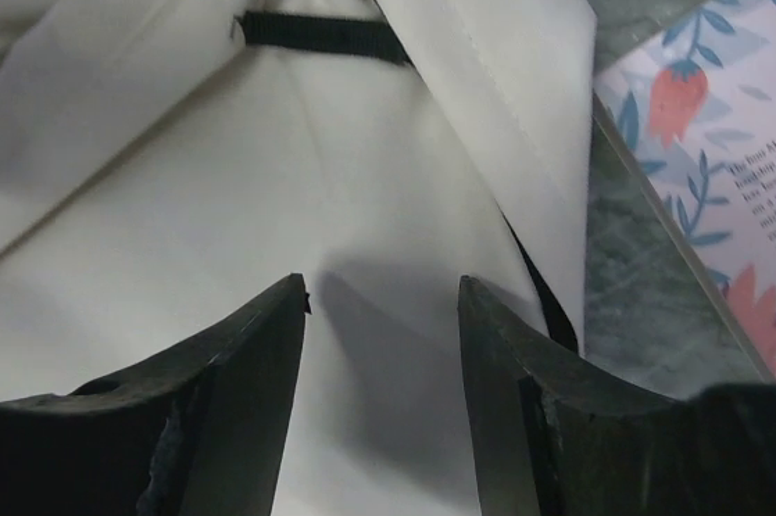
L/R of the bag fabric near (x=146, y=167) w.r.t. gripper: Left.
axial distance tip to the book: 2 in.
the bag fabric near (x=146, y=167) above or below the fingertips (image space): Above.
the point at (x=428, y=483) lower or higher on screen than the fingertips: Lower.
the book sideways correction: Right: 4 in.
